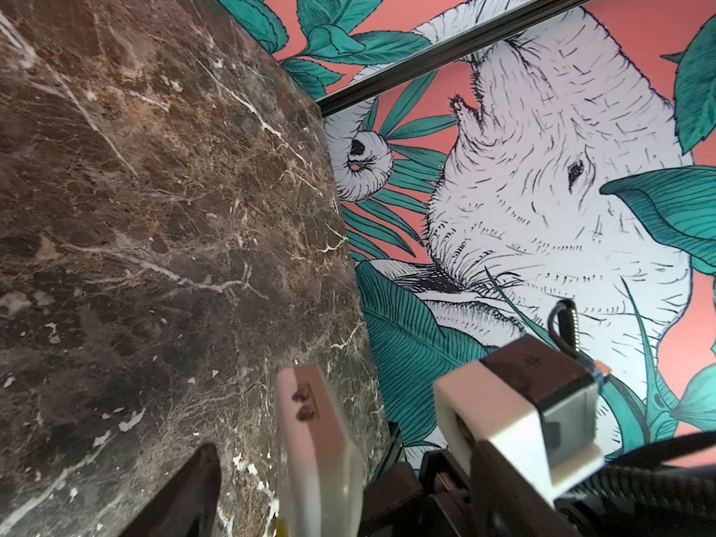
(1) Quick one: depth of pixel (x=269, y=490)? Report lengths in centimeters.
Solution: Maybe 35.6 centimeters.
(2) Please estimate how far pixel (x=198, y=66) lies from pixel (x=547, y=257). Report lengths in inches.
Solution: Somewhere around 26.9 inches.
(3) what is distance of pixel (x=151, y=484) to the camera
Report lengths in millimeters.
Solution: About 243 millimeters from the camera.
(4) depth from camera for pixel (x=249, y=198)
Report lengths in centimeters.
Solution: Looks like 43.9 centimeters.
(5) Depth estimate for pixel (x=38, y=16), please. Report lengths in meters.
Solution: Pixel (x=38, y=16) sits about 0.234 meters away.
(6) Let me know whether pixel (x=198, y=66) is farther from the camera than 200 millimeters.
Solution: Yes
